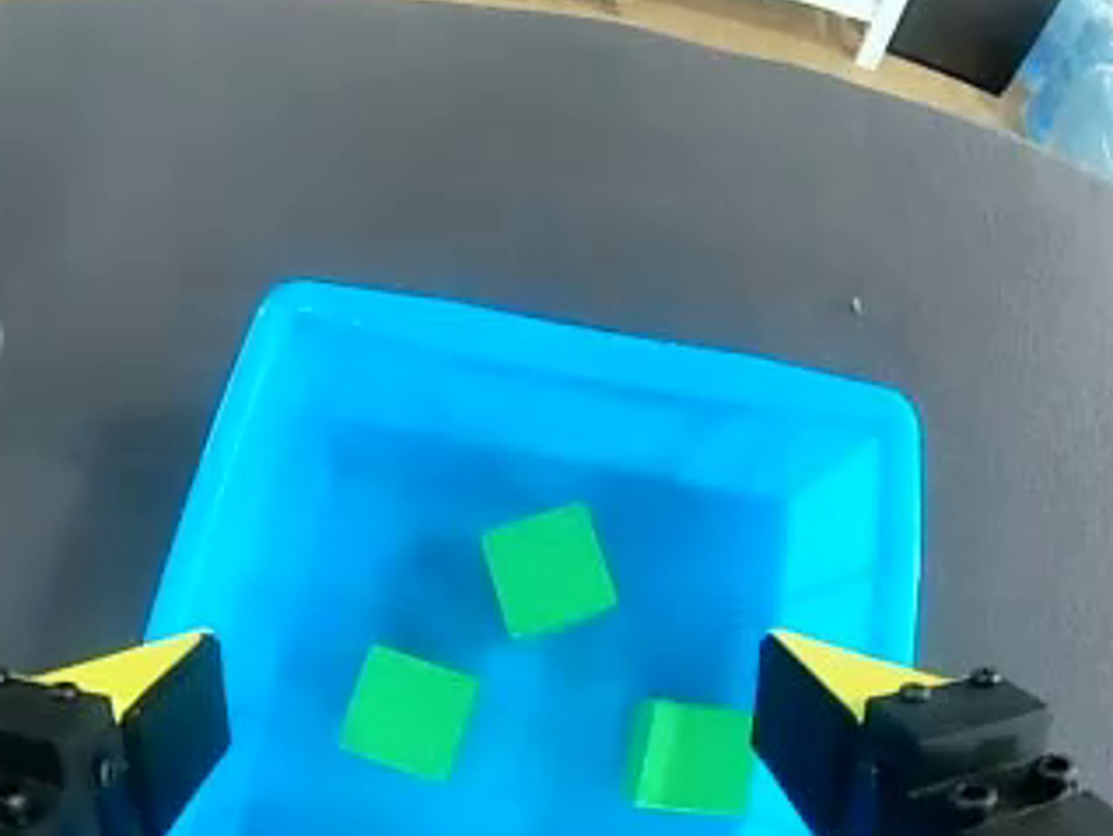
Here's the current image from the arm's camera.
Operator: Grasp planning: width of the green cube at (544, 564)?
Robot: 2.9cm.
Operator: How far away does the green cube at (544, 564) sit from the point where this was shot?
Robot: 18.7cm.
